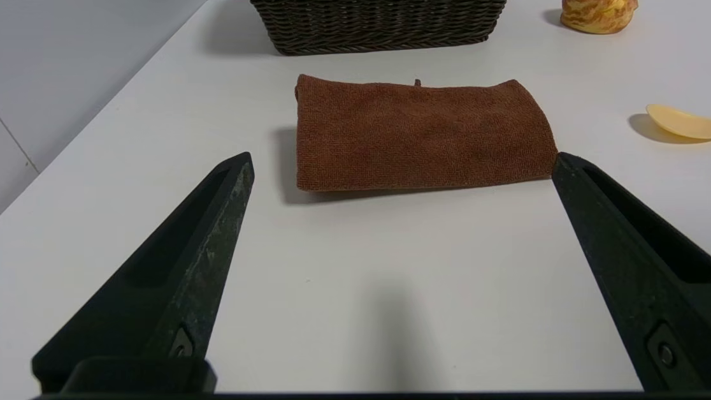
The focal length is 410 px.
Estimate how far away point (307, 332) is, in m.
0.201
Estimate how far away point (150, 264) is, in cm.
7.8
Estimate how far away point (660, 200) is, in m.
0.257
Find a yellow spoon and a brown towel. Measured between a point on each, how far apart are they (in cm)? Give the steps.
Yellow spoon: at (693, 126), depth ≈ 30.0 cm
Brown towel: at (387, 136), depth ≈ 25.6 cm
Difference in the image plane ≈ 22.8 cm
Depth difference = 30.0 - 25.6 = 4.4 cm
Total distance = √(difference in the image plane² + depth difference²) = √(22.8² + 4.4²) = 23.2 cm
